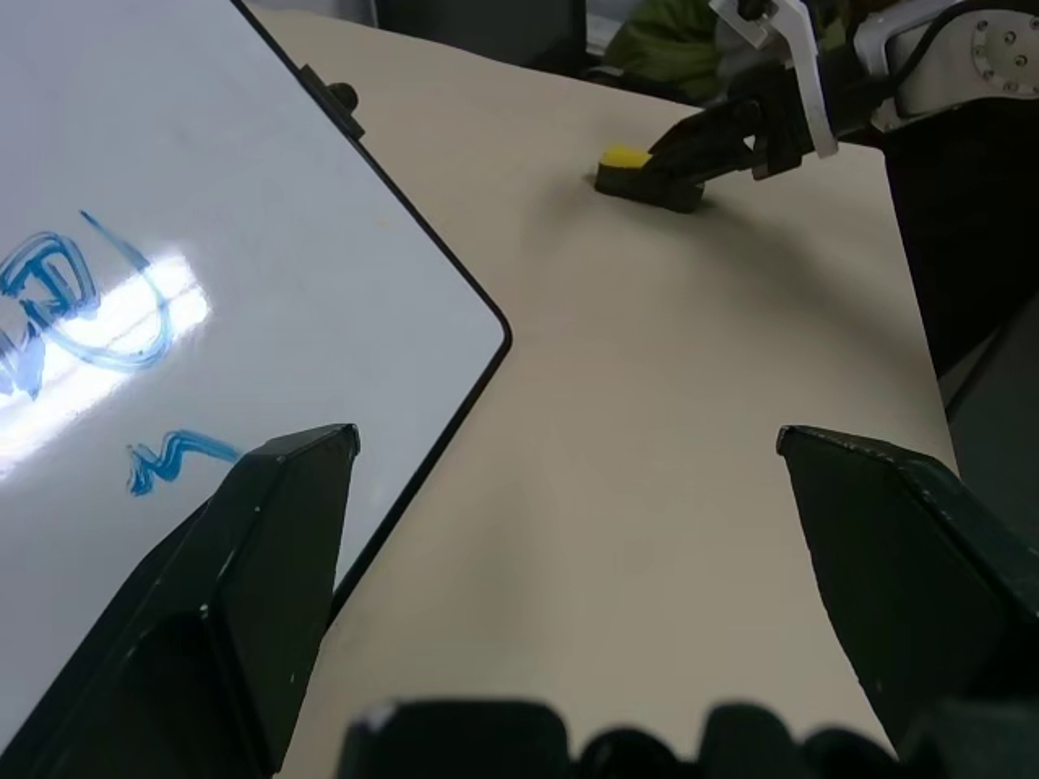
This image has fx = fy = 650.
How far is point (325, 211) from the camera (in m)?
0.228
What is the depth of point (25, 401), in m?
0.145
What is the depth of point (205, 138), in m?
0.204
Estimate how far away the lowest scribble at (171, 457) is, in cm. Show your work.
Physical size: about 2.3 cm
Opposite edges: (132, 471), (221, 441)
Size in pixels = sqrt((221 - 132)^2 + (471 - 441)^2) = 94 px
Distance = focal length * physical size / size in pixels = 650 * 2.3 / 94 = 15.9 cm
